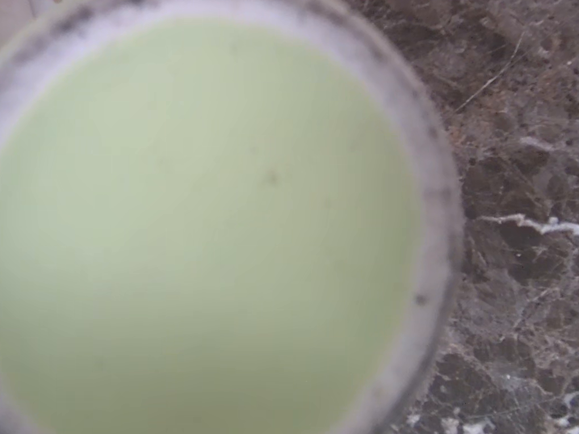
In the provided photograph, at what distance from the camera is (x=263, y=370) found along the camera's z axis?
4.7 centimetres

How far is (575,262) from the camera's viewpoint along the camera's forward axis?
201 mm

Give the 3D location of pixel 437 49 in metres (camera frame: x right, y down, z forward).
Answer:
(0.059, -0.064, 0.157)

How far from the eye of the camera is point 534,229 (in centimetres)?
19.0

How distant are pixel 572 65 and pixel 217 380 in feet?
0.658

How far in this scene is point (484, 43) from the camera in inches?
6.39

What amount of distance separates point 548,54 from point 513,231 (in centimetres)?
7.3

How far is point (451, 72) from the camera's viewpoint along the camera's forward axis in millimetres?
161

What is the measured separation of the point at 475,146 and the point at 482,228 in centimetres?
3.5

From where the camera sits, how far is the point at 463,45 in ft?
0.524

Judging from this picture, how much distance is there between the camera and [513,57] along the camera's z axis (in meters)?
0.167

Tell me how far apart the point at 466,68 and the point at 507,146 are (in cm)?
3.8

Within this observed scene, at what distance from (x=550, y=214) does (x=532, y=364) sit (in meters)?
0.069

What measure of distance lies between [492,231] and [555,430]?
107 millimetres

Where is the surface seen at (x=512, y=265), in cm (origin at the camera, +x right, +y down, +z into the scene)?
(9.9, 1.9, 19.2)

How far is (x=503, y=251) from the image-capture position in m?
0.188

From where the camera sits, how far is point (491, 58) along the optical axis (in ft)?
0.541

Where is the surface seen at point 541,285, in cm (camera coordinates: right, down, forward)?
(11.4, 2.8, 19.9)
